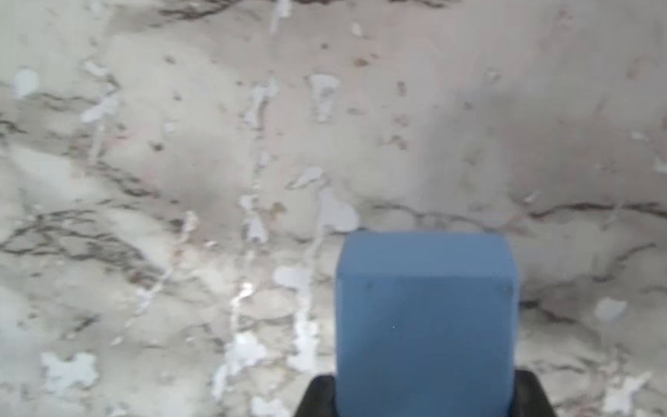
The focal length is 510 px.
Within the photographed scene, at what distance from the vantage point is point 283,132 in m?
0.115

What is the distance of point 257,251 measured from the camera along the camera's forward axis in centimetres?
12.5

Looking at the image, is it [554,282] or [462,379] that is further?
[554,282]

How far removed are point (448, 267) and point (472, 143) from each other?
0.121ft

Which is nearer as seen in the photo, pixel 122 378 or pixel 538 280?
pixel 538 280

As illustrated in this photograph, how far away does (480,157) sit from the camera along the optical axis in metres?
0.106

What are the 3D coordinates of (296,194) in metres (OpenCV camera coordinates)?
(-0.007, -0.004, 0.118)

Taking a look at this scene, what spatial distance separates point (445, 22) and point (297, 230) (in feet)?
0.179

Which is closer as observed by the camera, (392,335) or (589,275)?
(392,335)

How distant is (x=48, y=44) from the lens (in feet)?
0.399

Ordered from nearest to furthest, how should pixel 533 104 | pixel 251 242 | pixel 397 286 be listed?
1. pixel 397 286
2. pixel 533 104
3. pixel 251 242

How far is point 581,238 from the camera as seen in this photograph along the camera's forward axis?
106 millimetres

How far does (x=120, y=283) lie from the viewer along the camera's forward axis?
0.137 meters

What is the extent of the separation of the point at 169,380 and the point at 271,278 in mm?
38

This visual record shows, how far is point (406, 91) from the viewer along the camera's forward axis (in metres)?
0.105

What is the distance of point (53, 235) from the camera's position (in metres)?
0.137

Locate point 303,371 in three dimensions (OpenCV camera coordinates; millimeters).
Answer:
(-6, 35, 132)

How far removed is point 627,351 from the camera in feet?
0.364

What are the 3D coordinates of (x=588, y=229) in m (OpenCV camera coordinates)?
(0.055, 0.004, 0.105)

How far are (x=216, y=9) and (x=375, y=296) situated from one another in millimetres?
68

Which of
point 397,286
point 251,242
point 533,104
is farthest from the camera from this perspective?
point 251,242

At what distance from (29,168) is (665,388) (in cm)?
15.3
